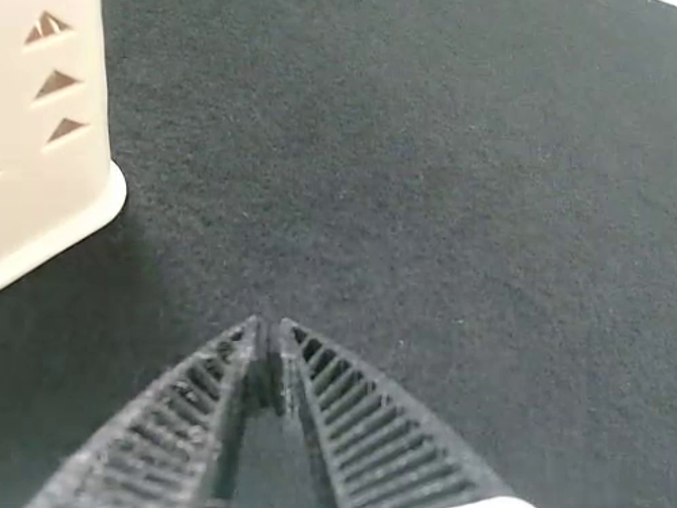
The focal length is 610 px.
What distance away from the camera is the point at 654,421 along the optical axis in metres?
0.216

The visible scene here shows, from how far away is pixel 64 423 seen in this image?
16.9cm

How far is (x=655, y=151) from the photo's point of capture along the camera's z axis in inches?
11.85

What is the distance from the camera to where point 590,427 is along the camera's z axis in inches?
8.19

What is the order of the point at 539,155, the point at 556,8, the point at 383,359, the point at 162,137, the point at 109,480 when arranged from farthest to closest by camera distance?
the point at 556,8
the point at 539,155
the point at 162,137
the point at 383,359
the point at 109,480

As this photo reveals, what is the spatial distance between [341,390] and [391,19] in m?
0.245

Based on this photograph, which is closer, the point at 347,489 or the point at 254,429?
the point at 347,489

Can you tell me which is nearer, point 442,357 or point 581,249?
point 442,357

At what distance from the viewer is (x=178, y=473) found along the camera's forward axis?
9.2 cm

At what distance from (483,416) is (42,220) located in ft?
0.497

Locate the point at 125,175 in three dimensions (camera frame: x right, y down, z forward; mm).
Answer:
(-77, -28, 220)

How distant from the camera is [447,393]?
20.2 centimetres

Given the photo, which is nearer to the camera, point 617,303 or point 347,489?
point 347,489

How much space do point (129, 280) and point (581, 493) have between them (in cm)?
15.7

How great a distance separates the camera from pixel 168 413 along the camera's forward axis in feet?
0.344

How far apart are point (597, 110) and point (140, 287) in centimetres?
23.6

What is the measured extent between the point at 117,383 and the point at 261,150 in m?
0.107

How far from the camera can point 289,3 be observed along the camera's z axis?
0.982ft

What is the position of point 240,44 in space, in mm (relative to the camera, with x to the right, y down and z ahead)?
(-44, -94, 275)

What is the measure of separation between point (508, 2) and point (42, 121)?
0.897 ft

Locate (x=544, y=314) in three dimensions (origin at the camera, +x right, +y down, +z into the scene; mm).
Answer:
(76, 22, 230)

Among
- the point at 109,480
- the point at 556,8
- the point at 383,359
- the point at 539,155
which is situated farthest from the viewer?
the point at 556,8

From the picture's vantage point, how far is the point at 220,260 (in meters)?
0.210
